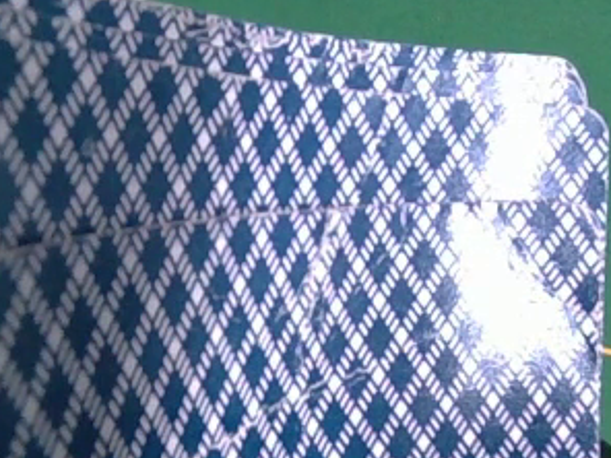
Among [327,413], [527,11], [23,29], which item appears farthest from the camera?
[527,11]

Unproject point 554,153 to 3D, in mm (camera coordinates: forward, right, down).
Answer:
(75, 23, -7)

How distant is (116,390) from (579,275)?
44 mm

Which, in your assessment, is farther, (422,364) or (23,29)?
(422,364)

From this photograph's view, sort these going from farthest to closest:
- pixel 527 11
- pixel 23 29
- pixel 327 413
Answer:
pixel 527 11
pixel 327 413
pixel 23 29

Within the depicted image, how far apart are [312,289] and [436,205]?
0.014 metres

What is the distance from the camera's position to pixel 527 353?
0.251 ft

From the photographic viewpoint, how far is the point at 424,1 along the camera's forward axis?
231 millimetres

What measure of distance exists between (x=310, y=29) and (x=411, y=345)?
0.173m

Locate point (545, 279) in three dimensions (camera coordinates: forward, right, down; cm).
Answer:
(7.6, 2.3, 0.5)

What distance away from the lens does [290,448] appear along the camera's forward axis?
71mm

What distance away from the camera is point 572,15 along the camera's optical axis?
227 millimetres

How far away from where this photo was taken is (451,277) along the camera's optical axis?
0.245 ft

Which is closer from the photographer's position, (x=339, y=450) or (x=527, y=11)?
(x=339, y=450)

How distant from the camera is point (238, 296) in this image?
2.62 inches

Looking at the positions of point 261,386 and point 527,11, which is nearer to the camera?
point 261,386

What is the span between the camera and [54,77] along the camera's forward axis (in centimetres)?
5.3

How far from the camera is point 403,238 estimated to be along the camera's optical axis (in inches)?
2.87

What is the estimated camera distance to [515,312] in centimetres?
7.6

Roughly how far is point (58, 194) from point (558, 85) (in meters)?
0.046

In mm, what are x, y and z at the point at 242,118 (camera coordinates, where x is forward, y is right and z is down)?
(64, -5, -9)

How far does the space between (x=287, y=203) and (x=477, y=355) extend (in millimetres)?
24
